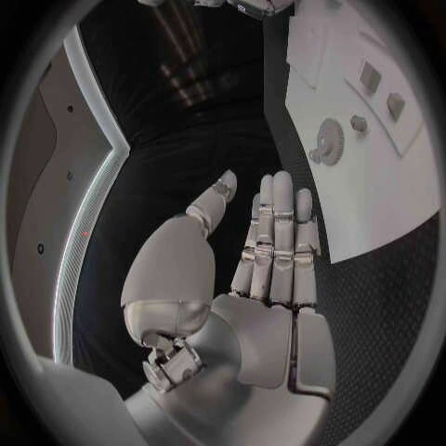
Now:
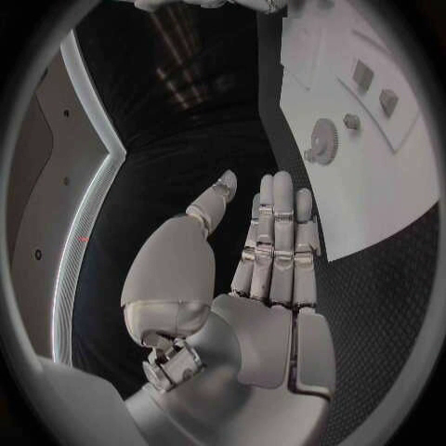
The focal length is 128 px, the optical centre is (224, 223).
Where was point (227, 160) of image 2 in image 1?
[231, 158]
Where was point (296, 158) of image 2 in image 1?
[301, 158]
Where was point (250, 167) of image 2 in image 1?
[254, 166]
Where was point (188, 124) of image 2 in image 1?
[192, 121]
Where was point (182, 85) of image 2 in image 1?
[186, 82]
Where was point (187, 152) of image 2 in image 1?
[191, 149]
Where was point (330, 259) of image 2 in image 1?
[333, 261]
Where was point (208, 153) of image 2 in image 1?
[212, 151]
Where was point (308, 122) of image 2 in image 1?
[314, 122]
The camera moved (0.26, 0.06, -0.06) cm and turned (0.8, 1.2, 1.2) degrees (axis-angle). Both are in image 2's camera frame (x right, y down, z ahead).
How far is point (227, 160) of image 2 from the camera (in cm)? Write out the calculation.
Match in image 1: (231, 158)
Lens distortion: too large to triangulate
Depth by eye ≈ 91.4 cm
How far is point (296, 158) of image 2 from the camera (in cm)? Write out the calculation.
Match in image 1: (301, 158)
Lens distortion: too large to triangulate
Depth by eye ≈ 26.3 cm
